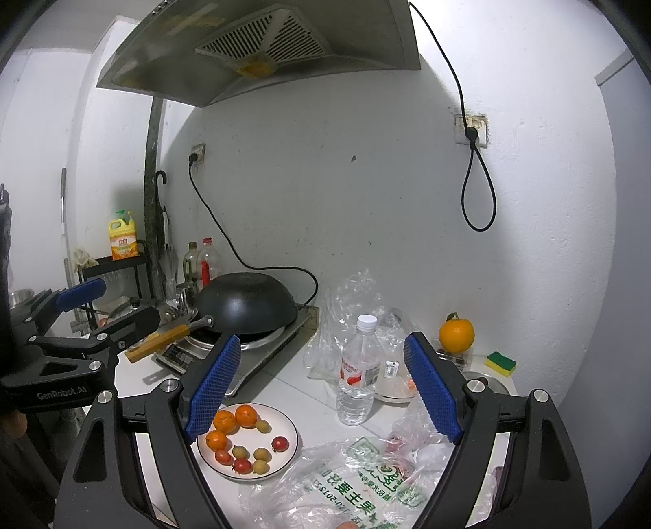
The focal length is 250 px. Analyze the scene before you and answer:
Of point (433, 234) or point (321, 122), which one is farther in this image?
point (321, 122)

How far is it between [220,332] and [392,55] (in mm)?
848

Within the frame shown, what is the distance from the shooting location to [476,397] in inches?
2.63

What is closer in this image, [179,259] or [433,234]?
[433,234]

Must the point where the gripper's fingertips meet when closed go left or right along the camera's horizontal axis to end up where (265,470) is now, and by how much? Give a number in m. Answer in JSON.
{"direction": "left", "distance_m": 0.089}

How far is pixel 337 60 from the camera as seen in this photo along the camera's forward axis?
569mm

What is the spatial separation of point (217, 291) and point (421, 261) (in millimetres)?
545

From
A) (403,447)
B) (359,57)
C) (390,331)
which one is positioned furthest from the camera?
(359,57)

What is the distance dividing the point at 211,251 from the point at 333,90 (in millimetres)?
666

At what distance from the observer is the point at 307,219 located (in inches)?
29.56

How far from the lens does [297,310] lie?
2.386ft

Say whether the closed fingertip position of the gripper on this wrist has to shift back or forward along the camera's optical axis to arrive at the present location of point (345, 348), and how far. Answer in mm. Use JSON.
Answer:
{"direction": "forward", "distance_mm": 274}

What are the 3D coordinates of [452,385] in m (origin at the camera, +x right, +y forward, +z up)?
(0.049, 0.077, -0.045)

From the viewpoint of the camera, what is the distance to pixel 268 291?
64.6cm

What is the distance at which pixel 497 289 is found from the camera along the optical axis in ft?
1.839

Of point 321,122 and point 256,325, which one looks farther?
point 321,122

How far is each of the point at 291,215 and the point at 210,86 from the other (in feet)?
2.013

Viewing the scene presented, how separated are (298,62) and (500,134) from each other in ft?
2.090

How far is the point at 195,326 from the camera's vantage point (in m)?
0.543

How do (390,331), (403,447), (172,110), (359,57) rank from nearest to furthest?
(403,447) → (390,331) → (359,57) → (172,110)

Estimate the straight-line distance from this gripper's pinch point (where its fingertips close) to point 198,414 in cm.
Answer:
7.7

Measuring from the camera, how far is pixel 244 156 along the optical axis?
2.628ft

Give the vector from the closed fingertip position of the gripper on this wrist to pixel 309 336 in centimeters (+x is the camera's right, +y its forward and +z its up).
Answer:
(-4.2, 62.9, -18.4)

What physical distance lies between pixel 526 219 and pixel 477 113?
0.312 metres

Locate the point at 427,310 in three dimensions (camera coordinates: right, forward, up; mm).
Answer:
(298, 657, -126)

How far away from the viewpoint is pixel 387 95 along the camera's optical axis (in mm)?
571

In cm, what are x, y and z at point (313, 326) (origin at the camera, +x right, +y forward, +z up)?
(-3.0, 80.1, -19.7)
